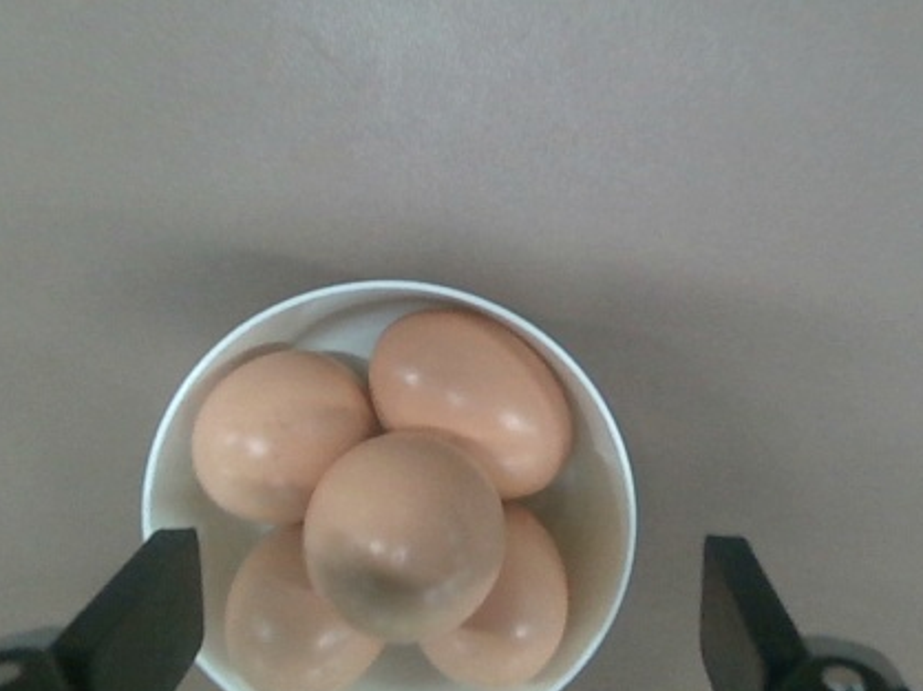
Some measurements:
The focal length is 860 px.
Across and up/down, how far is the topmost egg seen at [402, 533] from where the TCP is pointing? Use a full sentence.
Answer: In the wrist camera view, aligning the jaws with the topmost egg seen at [402, 533] takes a move of 12 mm left and 0 mm up.
